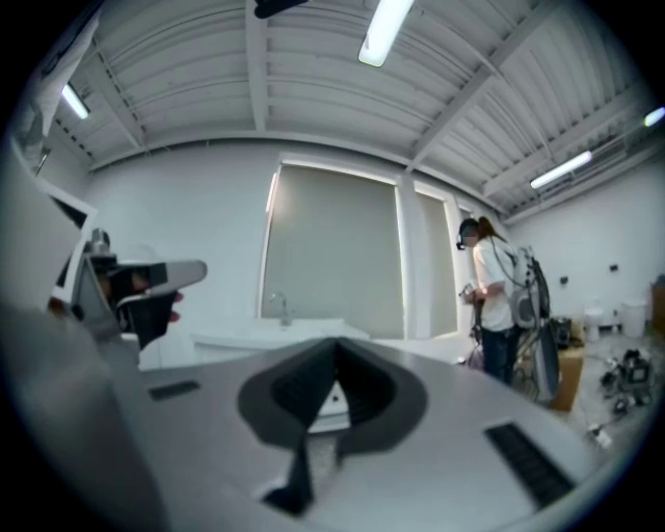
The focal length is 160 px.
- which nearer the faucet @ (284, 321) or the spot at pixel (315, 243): faucet @ (284, 321)
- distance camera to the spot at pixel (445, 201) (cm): 214.2
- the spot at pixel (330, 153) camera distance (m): 1.682
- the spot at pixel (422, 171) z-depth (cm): 196.0
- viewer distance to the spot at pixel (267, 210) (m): 1.402
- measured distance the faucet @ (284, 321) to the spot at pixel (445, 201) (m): 2.820
